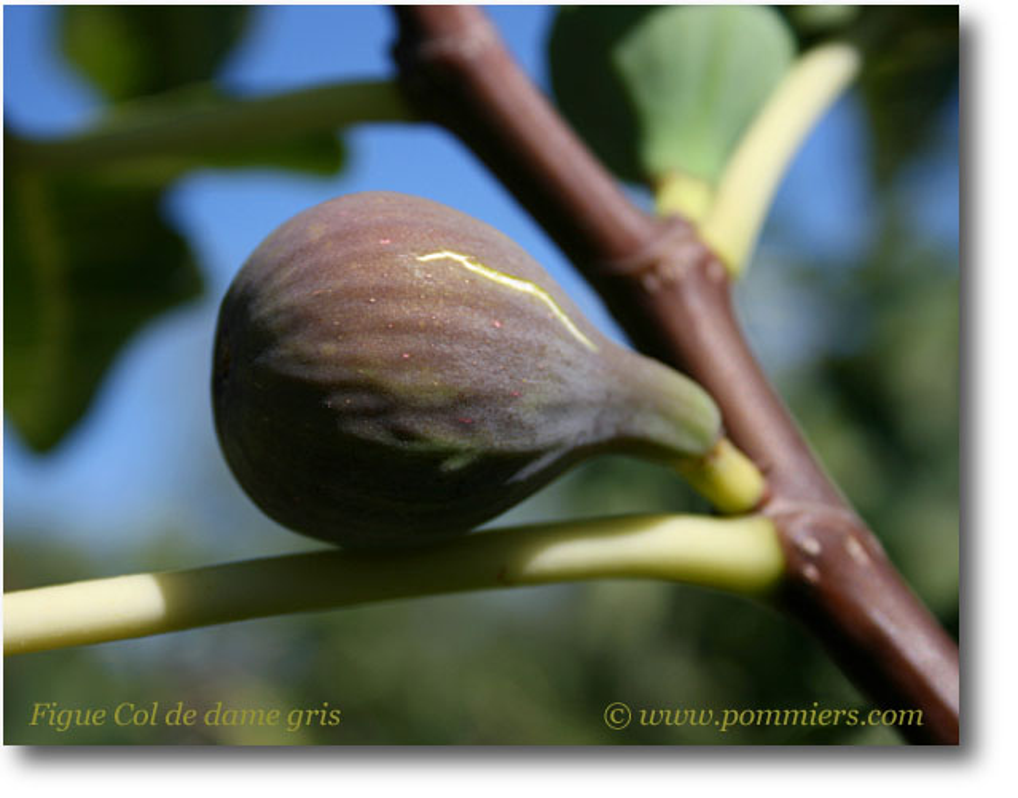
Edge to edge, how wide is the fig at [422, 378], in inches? 1.5in
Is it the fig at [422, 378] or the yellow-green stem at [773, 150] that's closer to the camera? the fig
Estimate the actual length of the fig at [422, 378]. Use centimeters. 5.5cm
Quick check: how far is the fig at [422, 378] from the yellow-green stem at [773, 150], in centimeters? 7.4cm
